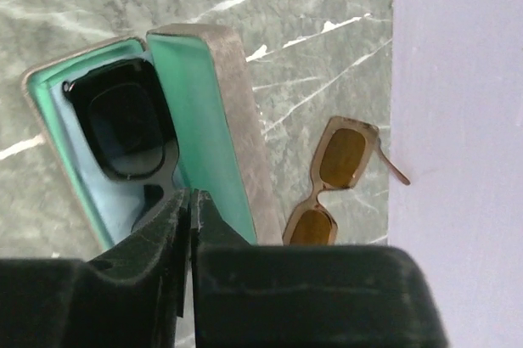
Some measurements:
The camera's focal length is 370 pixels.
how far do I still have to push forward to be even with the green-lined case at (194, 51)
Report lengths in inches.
2in in the pointing direction.
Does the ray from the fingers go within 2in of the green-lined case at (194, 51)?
yes
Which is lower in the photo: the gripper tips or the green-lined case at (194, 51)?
The gripper tips are lower in the photo.
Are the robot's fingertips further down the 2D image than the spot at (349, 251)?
No.
